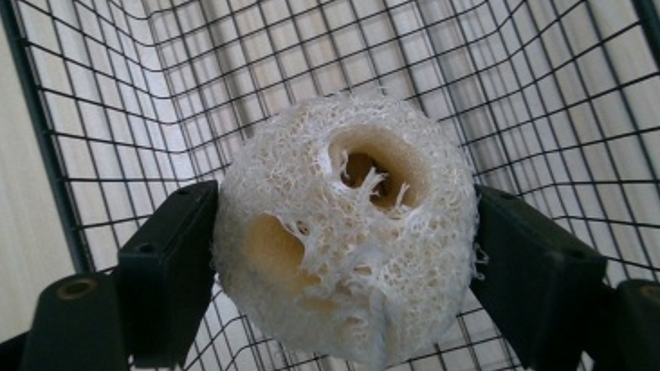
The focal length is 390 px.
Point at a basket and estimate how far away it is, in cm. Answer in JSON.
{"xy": [170, 49], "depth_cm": 18.3}
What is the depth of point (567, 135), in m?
0.158
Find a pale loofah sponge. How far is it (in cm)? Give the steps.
Position in the image: (347, 218)
Endpoints: (306, 350), (390, 99)
Size in the image = √((390 - 306)² + (350 - 99)²) = 265 px
Real size ≈ 5.6 cm
Distance = focal length × real size / size in the image = 390 × 5.6 / 265 = 8.2 cm
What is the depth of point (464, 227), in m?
0.083
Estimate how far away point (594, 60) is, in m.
0.155
